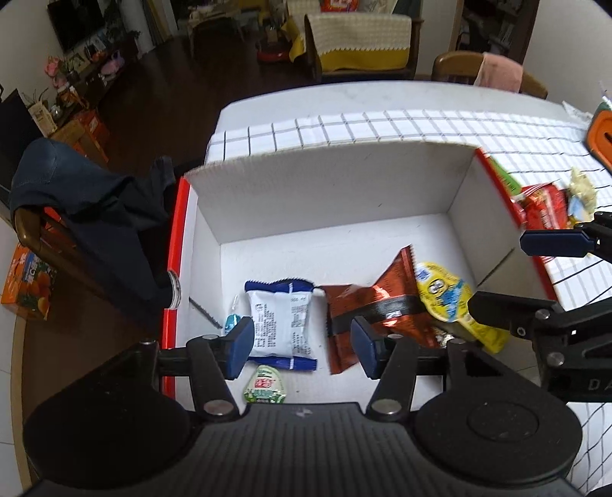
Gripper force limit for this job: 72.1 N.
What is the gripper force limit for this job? The gripper force limit is 72.1 N.
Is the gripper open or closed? It is open.
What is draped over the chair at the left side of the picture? It is a dark piece of clothing that looks like a jacket.
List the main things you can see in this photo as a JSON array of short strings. ["open box", "blue and white packet", "brown packet", "yellow packet", "small green and white packet", "red packet", "checked tablecloth", "table", "chairs", "dark clothing", "orange box", "black gripper"]
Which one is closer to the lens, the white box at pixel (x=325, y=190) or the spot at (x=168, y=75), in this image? The white box at pixel (x=325, y=190), I think.
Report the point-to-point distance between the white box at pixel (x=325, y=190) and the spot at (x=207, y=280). Somewhere around 13.7 centimeters.
